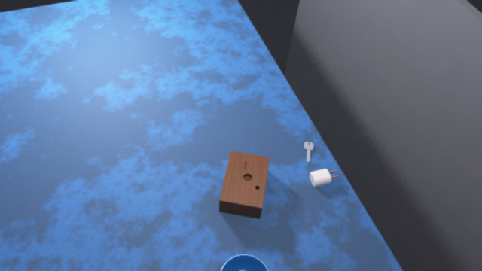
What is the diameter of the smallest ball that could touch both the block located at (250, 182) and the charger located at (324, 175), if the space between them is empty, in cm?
8.6 centimeters

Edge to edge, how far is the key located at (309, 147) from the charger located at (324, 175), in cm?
3.1 centimeters

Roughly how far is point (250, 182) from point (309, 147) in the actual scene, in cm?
18.0 centimeters

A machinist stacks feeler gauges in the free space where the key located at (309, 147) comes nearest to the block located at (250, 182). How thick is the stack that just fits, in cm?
8.7 centimeters

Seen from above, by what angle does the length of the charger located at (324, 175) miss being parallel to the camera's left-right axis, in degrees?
16 deg

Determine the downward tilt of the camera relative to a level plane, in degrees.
54 deg

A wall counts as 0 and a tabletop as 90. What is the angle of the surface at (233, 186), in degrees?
90 deg

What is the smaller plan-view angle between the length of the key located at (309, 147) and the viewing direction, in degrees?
5 deg

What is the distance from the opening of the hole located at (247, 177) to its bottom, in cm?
1.0 centimeters

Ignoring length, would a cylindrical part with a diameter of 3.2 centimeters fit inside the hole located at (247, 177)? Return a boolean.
false

